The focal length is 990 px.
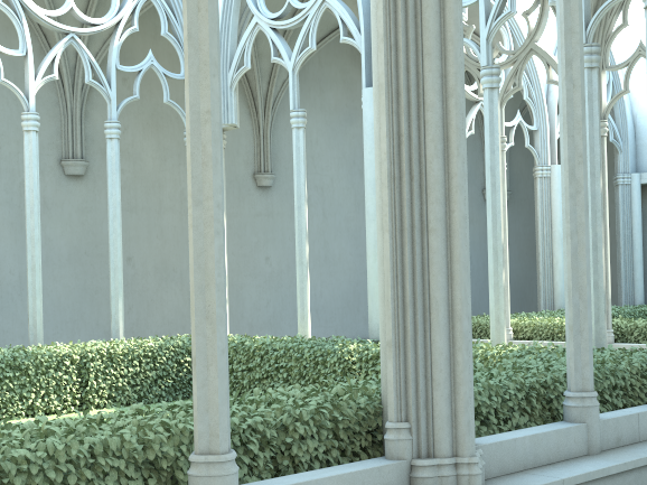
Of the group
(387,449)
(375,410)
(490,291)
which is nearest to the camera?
(387,449)

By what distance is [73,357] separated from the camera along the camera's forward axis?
41.2 feet

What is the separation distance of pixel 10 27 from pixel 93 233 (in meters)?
4.00

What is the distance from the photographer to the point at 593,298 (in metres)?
10.4

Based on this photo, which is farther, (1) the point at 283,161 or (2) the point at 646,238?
(2) the point at 646,238

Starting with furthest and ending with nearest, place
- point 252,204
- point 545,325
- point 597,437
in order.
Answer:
point 252,204 > point 545,325 > point 597,437

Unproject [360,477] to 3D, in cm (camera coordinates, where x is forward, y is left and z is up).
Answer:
(553, -21, -132)

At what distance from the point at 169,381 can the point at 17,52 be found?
4.91 m

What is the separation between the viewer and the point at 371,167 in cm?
1243

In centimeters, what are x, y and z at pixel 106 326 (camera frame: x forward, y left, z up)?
(1886, 414, -161)

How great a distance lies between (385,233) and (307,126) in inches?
669

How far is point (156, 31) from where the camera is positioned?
20.0 metres

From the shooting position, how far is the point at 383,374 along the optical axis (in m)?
6.20

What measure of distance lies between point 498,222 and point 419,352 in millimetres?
5773

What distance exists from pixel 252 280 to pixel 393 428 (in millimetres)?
15653

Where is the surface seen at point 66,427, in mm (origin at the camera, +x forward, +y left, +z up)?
(5198, 1359, -977)

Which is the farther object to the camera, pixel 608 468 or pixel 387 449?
pixel 608 468

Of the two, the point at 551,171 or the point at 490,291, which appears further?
the point at 551,171

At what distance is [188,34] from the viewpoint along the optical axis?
497 cm

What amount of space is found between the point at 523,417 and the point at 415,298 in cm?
192

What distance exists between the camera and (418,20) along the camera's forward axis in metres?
5.97

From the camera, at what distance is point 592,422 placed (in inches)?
280

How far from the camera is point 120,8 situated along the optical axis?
14.6 meters
